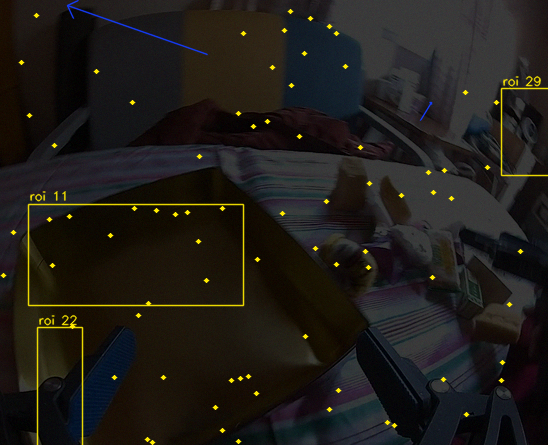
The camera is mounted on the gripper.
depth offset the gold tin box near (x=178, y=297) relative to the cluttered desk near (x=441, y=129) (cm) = -97.8
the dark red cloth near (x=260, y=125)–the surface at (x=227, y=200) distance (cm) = 36.8
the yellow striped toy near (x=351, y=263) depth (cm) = 26.0
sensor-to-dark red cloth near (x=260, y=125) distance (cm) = 63.8
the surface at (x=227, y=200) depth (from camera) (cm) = 34.3
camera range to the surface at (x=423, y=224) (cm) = 39.3
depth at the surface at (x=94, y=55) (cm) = 68.5
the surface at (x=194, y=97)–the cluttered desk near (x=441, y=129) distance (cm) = 128.9
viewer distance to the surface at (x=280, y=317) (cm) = 25.0
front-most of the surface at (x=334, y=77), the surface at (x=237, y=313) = surface at (x=237, y=313)
